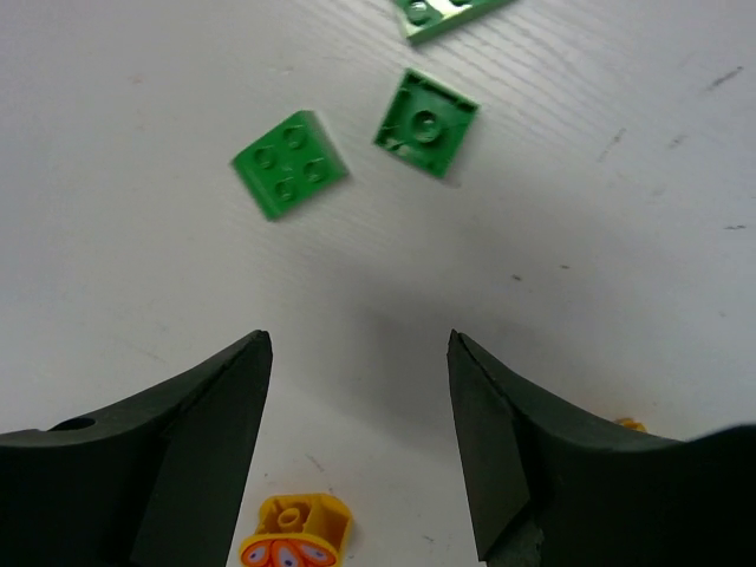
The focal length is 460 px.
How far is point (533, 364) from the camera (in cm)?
23.2
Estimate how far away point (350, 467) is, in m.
0.275
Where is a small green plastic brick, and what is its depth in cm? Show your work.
Pixel: (292, 162)
Endpoints: (269, 133), (309, 197)
Apparent size = sqrt((309 - 269)^2 + (197 - 133)^2) = 75 px
Physical size: about 3.2 cm
Distance from the camera = focal length * physical size / apparent size = 460 * 3.2 / 75 = 19.6 cm
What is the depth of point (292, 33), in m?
0.198
